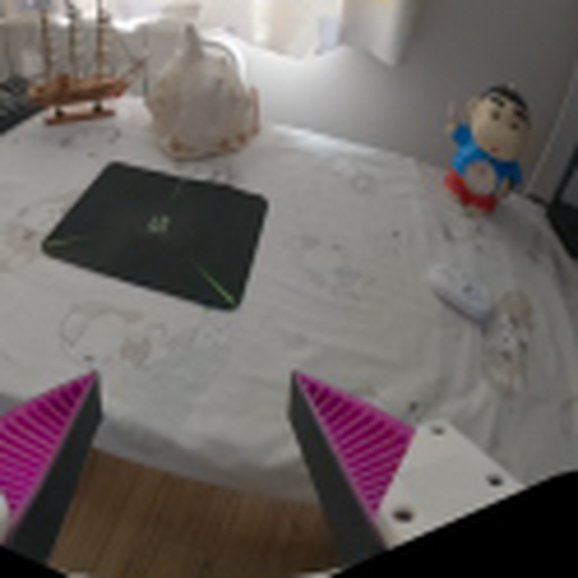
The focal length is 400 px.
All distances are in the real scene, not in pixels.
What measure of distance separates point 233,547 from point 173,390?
2.742 feet

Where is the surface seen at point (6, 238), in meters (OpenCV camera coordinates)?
(-0.347, -0.054, 0.413)

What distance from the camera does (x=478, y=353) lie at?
1.565 feet

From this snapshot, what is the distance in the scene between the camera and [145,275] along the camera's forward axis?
0.440m

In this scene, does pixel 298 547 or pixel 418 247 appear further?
pixel 298 547

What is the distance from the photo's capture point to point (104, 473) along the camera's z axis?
37.88 inches

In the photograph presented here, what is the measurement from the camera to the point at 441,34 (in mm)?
742

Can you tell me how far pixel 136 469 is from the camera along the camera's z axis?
998 mm

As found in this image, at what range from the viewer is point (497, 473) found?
0.086 m

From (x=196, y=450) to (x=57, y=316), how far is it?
0.201m

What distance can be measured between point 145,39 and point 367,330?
776mm

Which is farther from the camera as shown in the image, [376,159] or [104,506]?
[104,506]

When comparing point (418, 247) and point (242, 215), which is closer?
point (242, 215)

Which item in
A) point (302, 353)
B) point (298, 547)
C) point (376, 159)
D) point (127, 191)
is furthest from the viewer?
point (298, 547)

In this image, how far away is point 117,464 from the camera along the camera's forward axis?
0.990 meters

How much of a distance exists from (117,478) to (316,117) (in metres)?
1.104

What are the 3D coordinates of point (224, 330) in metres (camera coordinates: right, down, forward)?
(-0.067, 0.045, 0.423)

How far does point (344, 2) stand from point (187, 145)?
19.09 inches

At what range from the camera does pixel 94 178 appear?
518 mm

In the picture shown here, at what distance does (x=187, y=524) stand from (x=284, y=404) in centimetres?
80.9

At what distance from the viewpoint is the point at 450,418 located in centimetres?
41.2

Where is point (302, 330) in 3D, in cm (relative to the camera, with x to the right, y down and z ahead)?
(1.6, 4.6, 44.6)

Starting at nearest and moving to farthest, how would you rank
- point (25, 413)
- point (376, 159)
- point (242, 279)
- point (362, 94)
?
point (25, 413)
point (242, 279)
point (376, 159)
point (362, 94)
